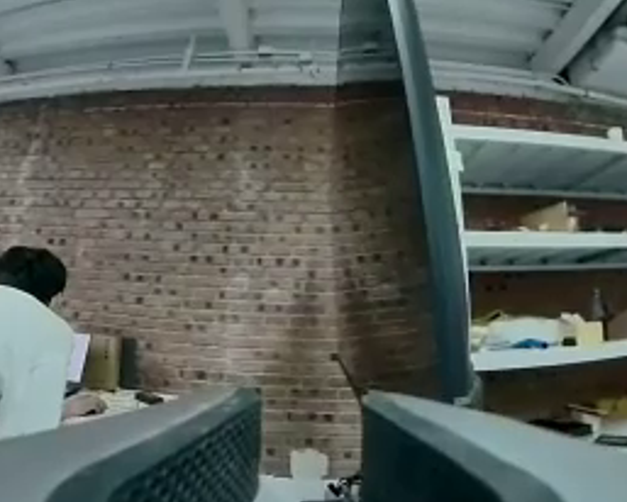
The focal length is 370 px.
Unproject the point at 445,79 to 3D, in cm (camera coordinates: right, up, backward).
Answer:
(79.7, 102.2, -199.0)

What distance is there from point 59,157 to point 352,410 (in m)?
2.271

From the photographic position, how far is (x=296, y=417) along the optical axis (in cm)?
171.5

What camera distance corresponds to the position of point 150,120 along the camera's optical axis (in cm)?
203.9

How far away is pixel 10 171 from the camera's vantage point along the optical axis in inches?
78.41

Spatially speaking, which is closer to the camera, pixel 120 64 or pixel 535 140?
pixel 535 140

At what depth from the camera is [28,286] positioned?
0.783 metres

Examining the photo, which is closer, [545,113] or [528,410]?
[528,410]

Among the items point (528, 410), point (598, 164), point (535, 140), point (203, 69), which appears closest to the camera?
point (535, 140)

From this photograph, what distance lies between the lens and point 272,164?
6.469ft

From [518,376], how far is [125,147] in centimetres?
253.1

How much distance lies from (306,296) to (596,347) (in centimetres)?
126.9

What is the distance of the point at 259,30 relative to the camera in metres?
2.061

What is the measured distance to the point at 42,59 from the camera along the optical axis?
218.3cm

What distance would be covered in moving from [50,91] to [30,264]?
6.395 feet

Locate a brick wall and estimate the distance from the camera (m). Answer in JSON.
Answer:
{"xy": [159, 232], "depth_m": 1.900}

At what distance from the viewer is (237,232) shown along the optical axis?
189.6 centimetres

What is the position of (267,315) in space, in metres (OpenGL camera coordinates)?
(-0.230, -0.324, -1.812)
